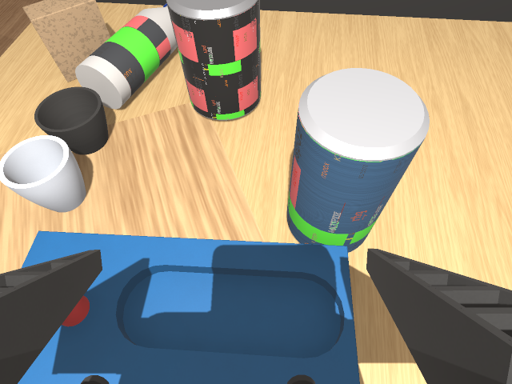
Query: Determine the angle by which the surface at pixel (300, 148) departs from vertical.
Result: 0°
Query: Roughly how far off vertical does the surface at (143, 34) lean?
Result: 57°
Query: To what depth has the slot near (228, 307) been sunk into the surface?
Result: 12 mm
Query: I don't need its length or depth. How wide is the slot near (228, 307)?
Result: 49 mm
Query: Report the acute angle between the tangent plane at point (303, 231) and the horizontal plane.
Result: 90°
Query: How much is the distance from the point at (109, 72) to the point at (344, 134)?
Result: 249 mm
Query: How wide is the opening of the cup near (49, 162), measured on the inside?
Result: 42 mm
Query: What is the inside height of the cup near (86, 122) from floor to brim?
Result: 35 mm
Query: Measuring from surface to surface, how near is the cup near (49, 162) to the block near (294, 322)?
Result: 27 mm
